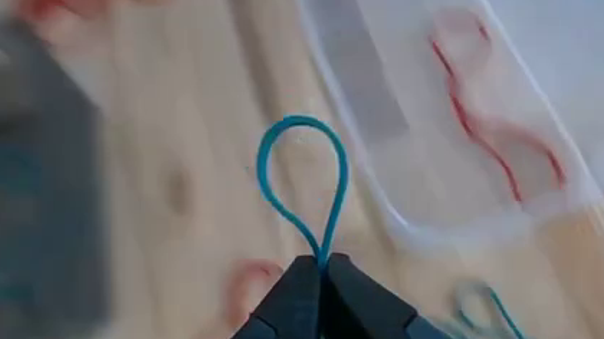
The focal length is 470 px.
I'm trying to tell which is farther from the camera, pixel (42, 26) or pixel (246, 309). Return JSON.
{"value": "pixel (42, 26)"}
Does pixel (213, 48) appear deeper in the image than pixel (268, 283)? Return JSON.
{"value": true}
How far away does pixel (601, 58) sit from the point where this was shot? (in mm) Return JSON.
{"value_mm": 303}
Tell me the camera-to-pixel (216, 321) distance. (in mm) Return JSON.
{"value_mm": 266}
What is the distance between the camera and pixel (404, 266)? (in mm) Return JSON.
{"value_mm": 267}
